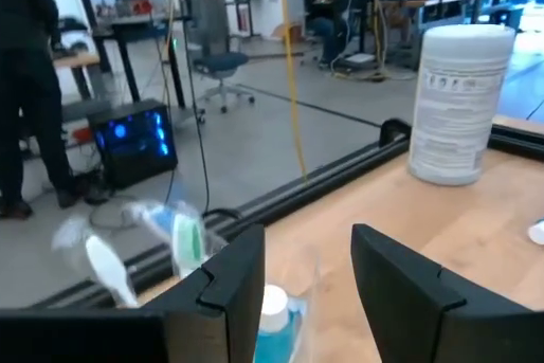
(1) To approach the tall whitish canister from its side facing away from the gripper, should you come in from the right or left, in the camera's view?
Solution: right
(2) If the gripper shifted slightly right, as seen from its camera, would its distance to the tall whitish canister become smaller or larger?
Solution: smaller
